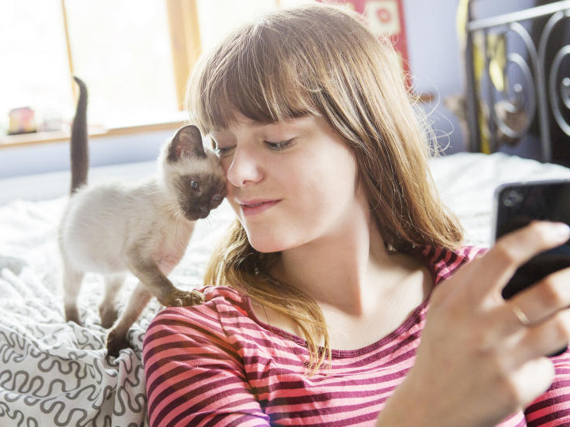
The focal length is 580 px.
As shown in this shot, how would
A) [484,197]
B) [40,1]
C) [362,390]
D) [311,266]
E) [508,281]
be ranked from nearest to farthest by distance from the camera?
[508,281], [362,390], [311,266], [484,197], [40,1]

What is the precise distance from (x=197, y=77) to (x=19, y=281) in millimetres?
690

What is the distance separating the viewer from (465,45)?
3124 millimetres

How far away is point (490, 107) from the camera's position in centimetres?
310

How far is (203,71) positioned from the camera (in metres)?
0.77

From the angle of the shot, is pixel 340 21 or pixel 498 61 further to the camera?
pixel 498 61

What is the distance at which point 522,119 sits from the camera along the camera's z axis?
3.15 meters

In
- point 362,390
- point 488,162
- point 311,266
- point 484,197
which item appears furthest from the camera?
point 488,162

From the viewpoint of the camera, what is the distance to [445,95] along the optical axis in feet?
11.5

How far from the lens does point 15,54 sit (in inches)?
122

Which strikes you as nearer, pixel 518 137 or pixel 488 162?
pixel 488 162

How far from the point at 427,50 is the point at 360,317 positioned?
9.86 feet

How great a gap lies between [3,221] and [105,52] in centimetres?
150

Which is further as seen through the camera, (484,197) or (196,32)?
(196,32)

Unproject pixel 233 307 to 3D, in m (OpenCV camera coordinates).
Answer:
(-0.06, 0.11, 0.70)

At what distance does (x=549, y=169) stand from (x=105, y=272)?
71.1 inches

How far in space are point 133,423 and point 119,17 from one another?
9.76ft

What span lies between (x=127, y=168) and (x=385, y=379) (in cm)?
244

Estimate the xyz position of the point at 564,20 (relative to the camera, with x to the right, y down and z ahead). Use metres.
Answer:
(1.39, -0.96, 2.91)

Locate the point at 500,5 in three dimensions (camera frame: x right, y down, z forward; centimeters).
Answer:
(130, -125, 351)

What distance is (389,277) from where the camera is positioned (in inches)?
34.3

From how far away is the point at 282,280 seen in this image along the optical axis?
83 cm

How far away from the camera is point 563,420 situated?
71cm
